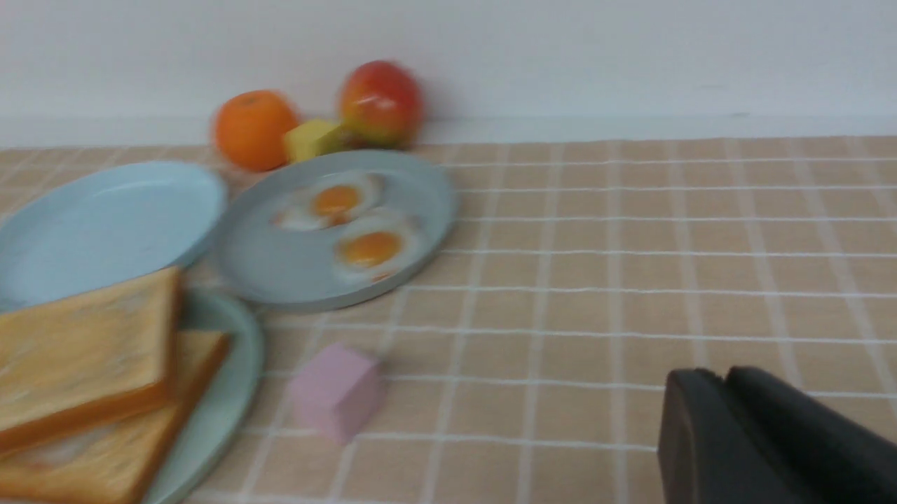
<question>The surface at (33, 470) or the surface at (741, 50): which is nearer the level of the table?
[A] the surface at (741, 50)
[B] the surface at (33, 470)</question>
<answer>[B] the surface at (33, 470)</answer>
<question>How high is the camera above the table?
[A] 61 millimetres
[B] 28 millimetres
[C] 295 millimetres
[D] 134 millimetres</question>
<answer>[C] 295 millimetres</answer>
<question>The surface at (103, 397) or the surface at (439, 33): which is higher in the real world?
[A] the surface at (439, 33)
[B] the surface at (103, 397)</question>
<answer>[A] the surface at (439, 33)</answer>
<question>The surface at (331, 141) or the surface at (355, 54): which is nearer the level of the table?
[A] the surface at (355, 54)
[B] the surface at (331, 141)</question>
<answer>[B] the surface at (331, 141)</answer>
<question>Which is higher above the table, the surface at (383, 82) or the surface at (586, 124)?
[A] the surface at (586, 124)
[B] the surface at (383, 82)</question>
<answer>[B] the surface at (383, 82)</answer>
